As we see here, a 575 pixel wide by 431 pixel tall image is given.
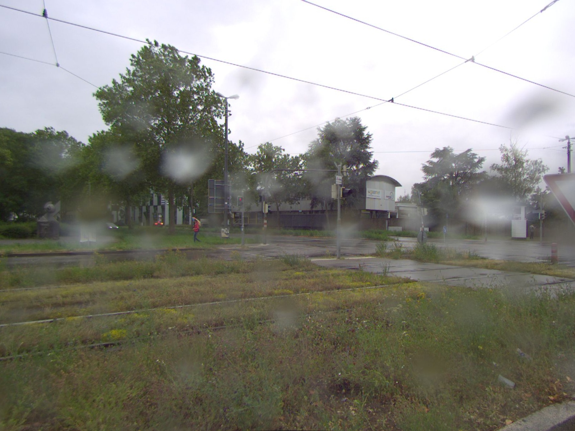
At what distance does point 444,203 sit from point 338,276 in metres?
47.1

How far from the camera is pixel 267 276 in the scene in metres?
8.91

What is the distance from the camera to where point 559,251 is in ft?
42.3

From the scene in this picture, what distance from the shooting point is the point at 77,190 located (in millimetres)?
50756

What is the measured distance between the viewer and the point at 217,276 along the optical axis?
8790mm

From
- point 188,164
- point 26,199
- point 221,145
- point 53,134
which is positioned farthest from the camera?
point 53,134

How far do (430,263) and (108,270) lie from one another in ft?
32.7

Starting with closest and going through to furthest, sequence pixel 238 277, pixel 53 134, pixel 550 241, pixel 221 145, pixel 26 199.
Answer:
pixel 238 277
pixel 550 241
pixel 221 145
pixel 26 199
pixel 53 134

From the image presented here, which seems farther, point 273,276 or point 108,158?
point 108,158

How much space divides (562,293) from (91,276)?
33.1ft

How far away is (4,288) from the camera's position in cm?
717

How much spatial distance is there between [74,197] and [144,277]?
164 feet

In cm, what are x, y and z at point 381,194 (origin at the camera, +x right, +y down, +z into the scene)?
(1652, -351, 6140)

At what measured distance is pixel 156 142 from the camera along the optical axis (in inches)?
1282

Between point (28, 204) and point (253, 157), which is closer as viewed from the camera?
point (28, 204)

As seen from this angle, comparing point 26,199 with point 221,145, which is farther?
point 26,199

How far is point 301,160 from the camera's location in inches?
1955

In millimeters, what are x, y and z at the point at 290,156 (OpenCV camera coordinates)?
(535, -9248, 57253)

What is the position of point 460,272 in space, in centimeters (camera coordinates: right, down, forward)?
(504, 160, 1018)

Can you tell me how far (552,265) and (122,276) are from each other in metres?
13.7

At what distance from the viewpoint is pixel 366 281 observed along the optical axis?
8.46m

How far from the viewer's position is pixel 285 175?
180 feet

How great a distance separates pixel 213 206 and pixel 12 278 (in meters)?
21.1
